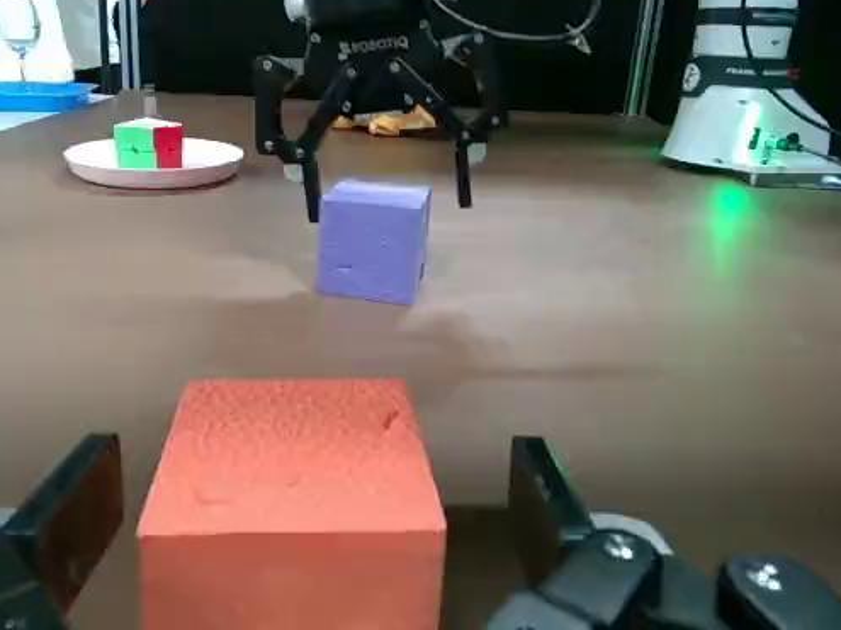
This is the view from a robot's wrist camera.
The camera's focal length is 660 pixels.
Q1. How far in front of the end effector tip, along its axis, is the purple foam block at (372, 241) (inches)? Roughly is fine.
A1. 9

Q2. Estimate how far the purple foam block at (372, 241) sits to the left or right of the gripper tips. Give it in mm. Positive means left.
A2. -15

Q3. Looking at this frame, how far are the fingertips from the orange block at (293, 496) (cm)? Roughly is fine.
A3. 2

